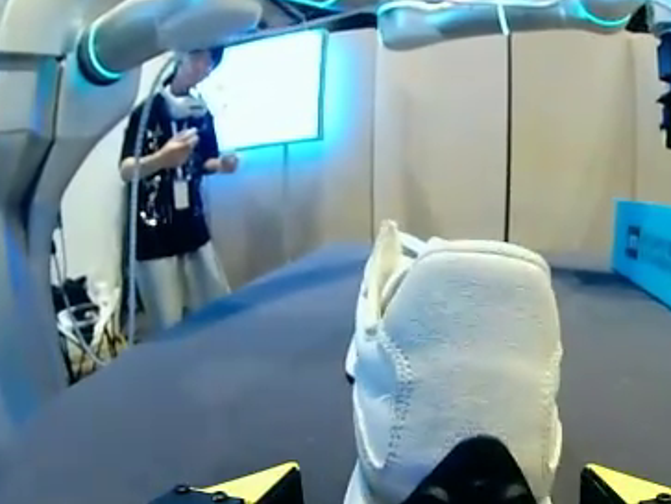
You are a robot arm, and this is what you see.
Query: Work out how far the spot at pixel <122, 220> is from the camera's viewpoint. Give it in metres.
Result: Close to 2.796 metres.
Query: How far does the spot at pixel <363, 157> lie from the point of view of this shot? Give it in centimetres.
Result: Roughly 209.2 centimetres from the viewpoint.
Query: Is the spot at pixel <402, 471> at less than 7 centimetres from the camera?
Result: Nope
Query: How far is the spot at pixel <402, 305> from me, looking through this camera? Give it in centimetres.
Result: The depth is 9.9 centimetres.
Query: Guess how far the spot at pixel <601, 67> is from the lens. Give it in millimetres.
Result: 1423 millimetres, roughly.
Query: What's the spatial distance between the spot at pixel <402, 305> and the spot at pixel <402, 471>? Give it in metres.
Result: ~0.045 metres
